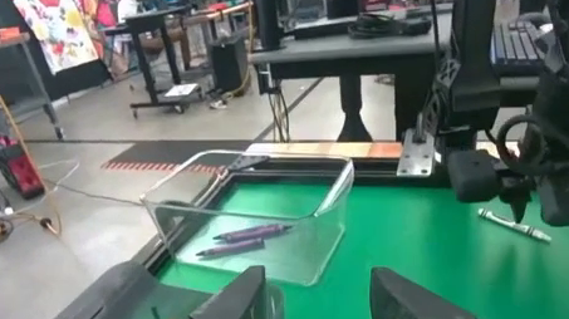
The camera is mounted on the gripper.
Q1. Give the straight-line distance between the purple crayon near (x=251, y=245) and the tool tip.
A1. 38cm.

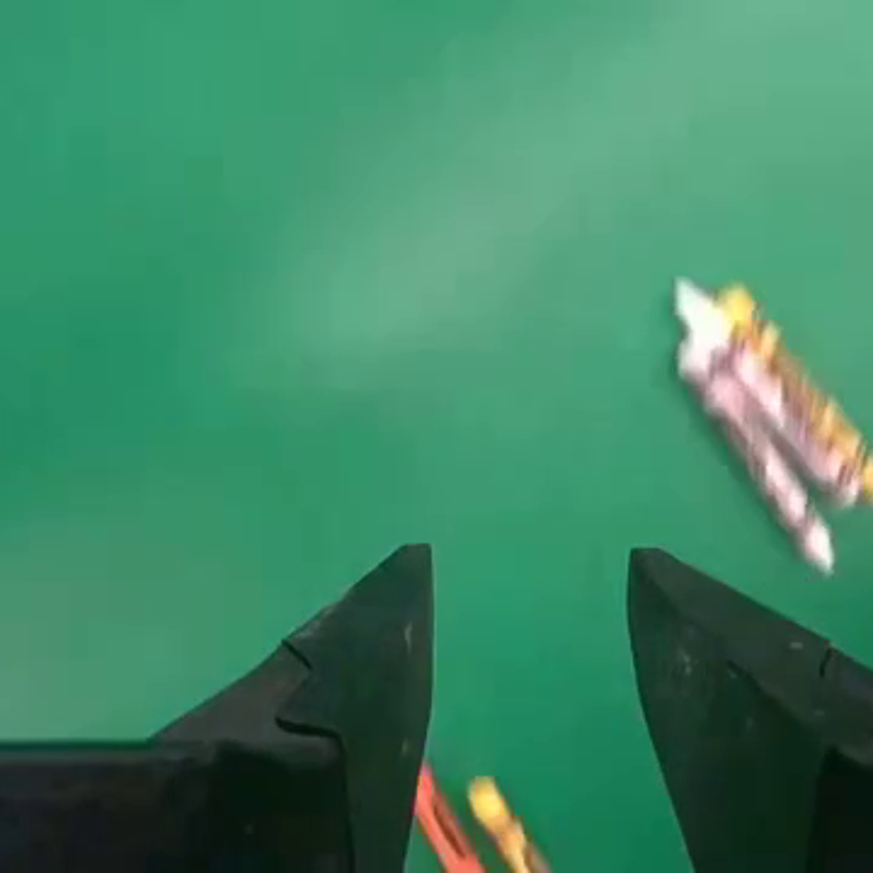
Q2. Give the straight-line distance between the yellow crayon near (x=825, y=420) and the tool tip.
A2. 17cm.

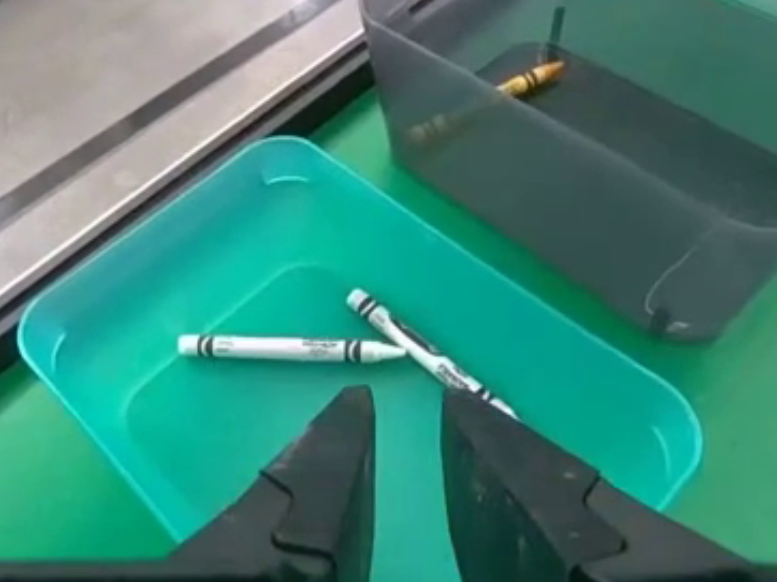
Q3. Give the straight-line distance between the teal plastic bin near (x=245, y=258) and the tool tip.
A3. 20cm.

